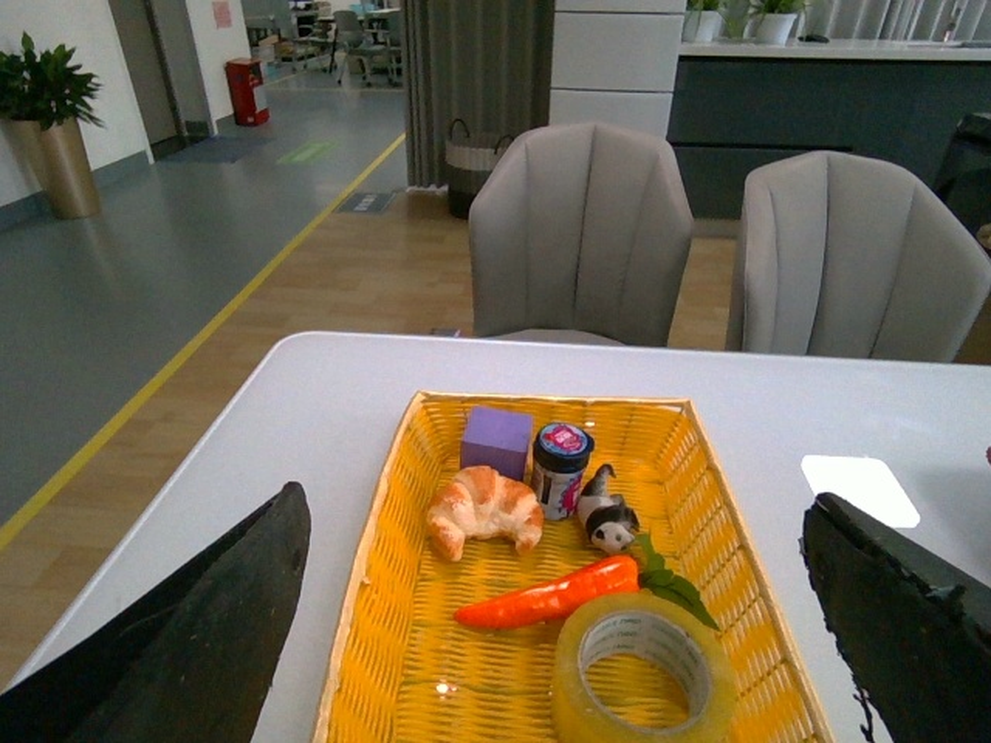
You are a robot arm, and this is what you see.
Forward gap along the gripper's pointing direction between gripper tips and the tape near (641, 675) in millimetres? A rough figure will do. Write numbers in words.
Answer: one hundred ninety-one millimetres
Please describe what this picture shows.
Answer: A yellow woven basket holding assorted small objects rests on a white table between two dark gripper fingers, with grey chairs and an office-like interior in the background.
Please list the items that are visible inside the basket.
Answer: Purple block, croissant, small jar, panda figurine, carrot, roll of tape
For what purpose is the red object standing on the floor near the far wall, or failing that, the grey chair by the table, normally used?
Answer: The grey chair is normally used for sitting.
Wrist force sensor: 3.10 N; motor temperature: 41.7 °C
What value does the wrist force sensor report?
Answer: 3.10 N
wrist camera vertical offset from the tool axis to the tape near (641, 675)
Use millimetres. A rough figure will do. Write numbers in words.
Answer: down three hundred twenty-five millimetres
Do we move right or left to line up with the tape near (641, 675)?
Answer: right
